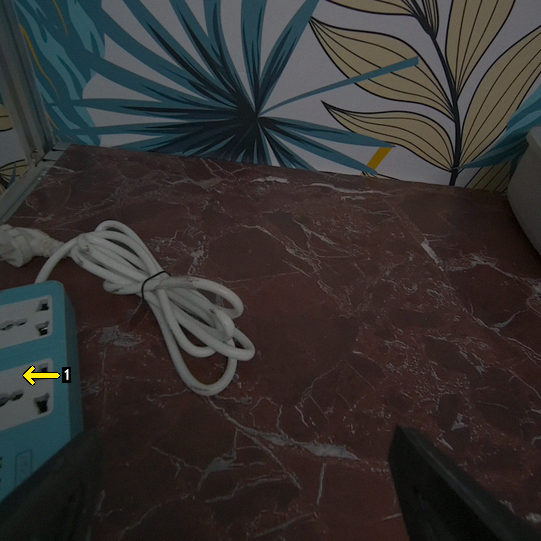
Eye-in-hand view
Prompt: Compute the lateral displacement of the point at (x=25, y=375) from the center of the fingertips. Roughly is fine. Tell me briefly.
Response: Something like 13 cm to the left.

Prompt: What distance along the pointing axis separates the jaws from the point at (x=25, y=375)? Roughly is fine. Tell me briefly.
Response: The point at (x=25, y=375): 7 cm.

